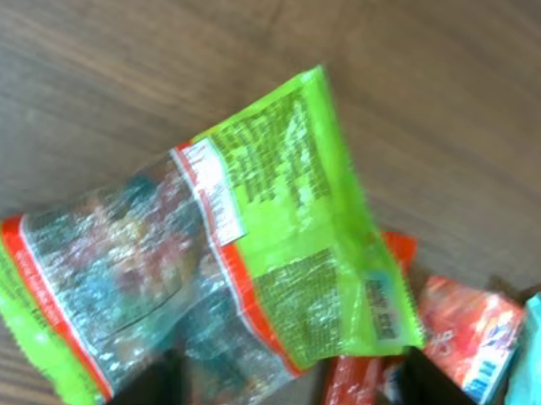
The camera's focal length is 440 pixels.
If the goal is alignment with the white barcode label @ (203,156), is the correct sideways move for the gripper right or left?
left
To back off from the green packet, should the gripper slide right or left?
right
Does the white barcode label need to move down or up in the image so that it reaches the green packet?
down
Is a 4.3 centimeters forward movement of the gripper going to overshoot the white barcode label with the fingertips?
no
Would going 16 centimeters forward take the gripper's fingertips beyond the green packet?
yes
